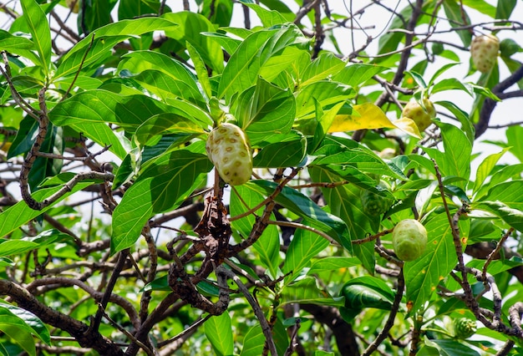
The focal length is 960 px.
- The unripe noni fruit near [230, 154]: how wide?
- Approx. 5cm
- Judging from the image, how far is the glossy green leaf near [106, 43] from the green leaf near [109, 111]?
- Approx. 27cm
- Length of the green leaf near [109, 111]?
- Approx. 21cm
